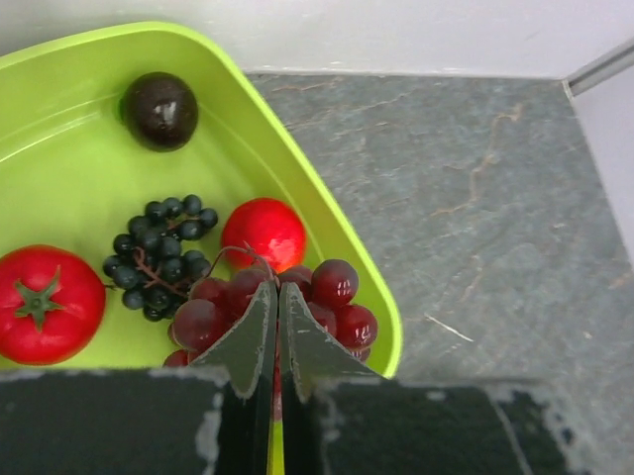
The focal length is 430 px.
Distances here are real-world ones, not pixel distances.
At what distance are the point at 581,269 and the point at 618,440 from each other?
0.22m

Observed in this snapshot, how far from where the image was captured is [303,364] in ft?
0.27

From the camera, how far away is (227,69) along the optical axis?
349 mm

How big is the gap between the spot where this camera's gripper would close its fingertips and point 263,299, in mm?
23

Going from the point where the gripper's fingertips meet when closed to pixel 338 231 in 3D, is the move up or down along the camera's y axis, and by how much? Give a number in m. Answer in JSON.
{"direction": "up", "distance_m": 0.024}

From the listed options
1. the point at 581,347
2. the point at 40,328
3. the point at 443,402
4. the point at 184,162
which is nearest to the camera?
the point at 443,402

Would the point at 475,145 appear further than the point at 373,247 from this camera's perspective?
Yes

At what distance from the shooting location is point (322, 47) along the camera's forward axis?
0.45m

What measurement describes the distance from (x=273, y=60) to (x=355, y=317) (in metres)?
0.36

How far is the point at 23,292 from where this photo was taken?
0.26 m

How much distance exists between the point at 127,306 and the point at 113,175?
12.3 cm

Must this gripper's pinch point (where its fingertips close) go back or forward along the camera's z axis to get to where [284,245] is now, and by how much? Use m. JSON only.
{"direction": "forward", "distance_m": 0.198}

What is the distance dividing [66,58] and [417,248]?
15.02 inches

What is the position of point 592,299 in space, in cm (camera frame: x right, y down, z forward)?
(37.4, 8.4, 60.8)

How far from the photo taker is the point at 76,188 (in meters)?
0.34

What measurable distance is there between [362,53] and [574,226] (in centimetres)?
39.2

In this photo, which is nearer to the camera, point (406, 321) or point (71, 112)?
point (71, 112)

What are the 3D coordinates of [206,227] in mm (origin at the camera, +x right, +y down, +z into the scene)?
(-95, -9, 363)

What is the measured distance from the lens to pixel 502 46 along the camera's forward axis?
55.5 centimetres

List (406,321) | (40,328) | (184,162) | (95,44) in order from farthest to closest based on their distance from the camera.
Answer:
(406,321) → (184,162) → (95,44) → (40,328)

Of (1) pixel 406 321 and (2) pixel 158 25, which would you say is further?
(1) pixel 406 321

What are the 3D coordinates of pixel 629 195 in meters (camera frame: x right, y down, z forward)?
(0.482, -0.065, 0.696)

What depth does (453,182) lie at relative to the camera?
54.3 centimetres

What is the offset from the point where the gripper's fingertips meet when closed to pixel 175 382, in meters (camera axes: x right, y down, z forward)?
(0.002, -0.008, -0.116)

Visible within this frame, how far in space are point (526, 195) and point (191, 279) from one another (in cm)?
47.6

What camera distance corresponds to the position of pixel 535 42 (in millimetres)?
573

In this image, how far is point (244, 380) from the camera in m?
0.07
